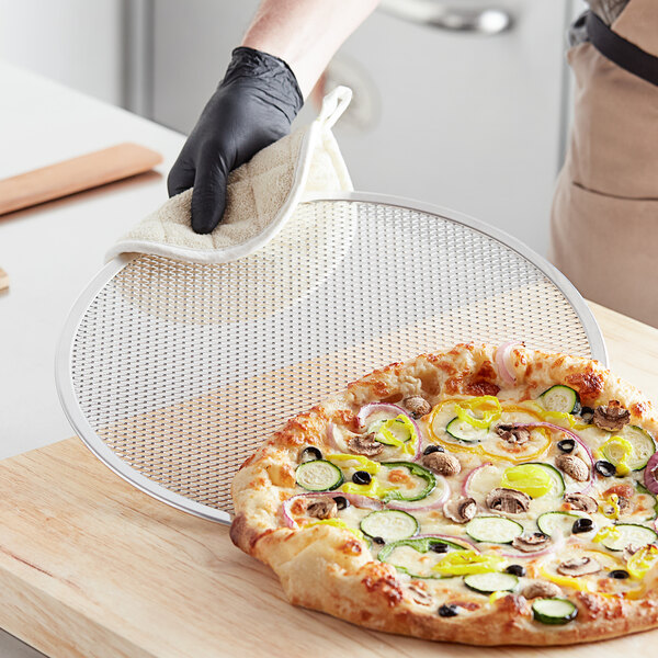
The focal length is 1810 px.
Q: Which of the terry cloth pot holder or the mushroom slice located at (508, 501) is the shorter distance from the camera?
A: The closer one is the mushroom slice.
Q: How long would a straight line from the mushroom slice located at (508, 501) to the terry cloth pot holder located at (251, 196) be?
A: Just about 0.33 m.
